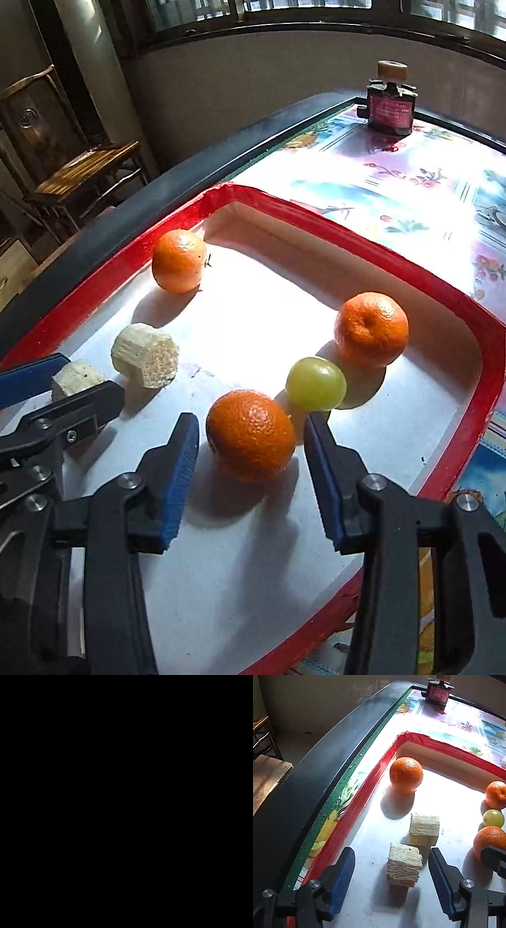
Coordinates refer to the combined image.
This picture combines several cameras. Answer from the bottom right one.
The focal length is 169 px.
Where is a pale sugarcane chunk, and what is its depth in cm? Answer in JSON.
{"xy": [403, 865], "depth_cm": 11.3}
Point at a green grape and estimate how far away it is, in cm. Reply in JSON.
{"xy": [493, 818], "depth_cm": 15.2}
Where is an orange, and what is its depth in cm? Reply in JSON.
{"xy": [490, 839], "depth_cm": 12.5}
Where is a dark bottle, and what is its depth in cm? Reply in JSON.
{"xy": [438, 689], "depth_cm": 31.9}
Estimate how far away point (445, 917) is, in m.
0.116
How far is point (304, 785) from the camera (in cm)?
17.3
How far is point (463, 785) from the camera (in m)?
0.198
